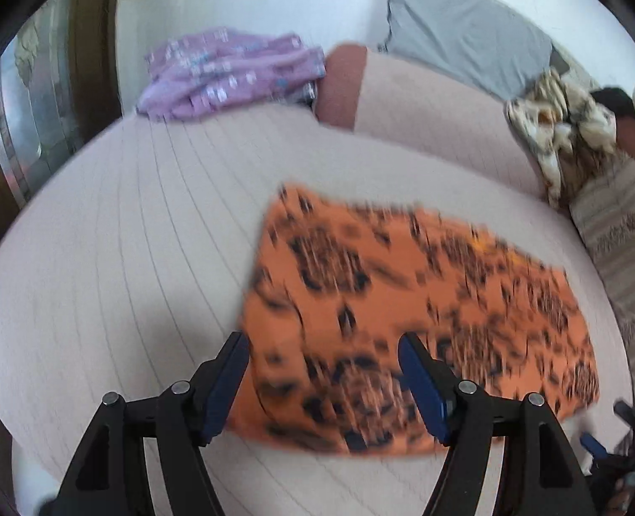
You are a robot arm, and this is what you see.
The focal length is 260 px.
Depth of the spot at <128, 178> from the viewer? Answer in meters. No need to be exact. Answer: 0.31 meters.
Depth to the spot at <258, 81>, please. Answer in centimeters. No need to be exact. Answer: 46 centimeters.
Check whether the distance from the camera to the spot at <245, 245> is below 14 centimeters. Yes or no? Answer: No.
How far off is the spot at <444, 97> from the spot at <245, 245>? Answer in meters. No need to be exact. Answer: 0.57 meters.
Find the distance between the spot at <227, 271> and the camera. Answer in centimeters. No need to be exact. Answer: 23 centimeters.
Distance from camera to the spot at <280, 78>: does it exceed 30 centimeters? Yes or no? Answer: Yes.
